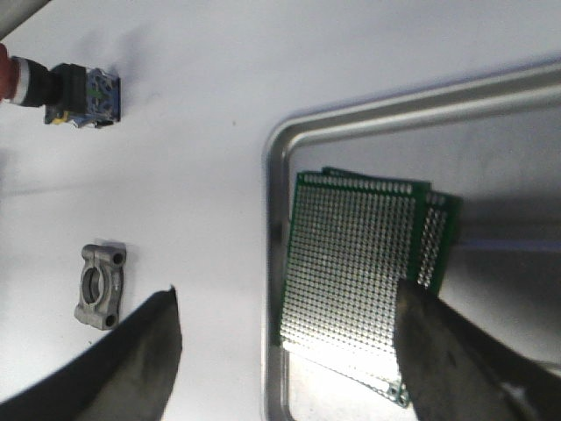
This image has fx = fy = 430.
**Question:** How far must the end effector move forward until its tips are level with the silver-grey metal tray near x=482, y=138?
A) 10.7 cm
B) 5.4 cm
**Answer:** B

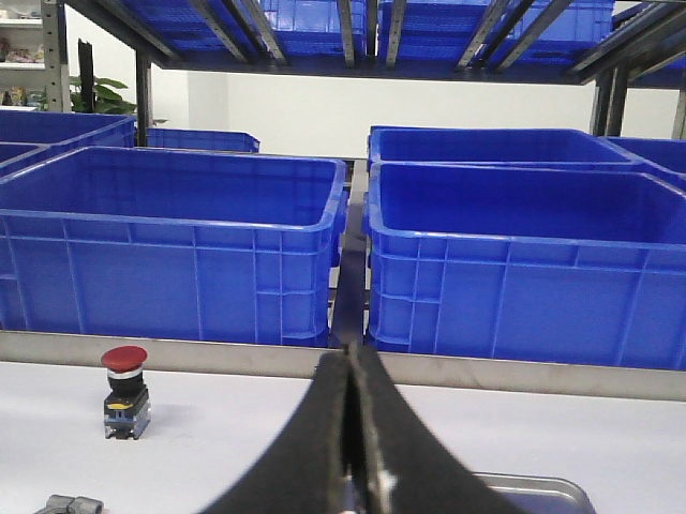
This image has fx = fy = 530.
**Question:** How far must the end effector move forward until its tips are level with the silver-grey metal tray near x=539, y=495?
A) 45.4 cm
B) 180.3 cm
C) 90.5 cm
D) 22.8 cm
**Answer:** D

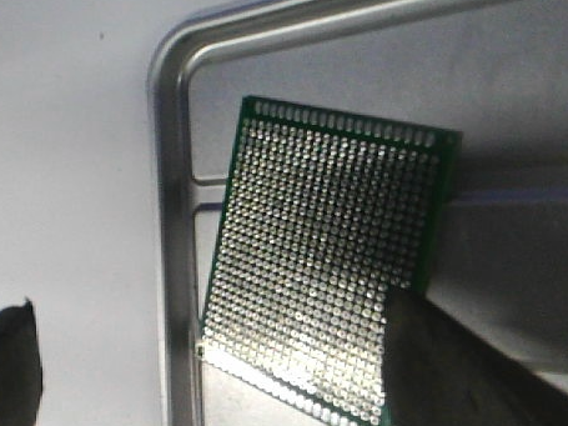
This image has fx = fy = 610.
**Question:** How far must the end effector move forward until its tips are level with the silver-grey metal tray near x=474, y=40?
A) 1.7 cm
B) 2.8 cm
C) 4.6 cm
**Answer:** C

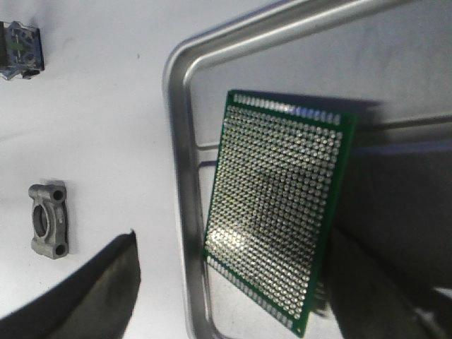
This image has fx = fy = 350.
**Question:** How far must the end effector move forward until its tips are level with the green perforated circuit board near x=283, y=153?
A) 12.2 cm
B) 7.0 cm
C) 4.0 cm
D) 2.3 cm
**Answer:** D

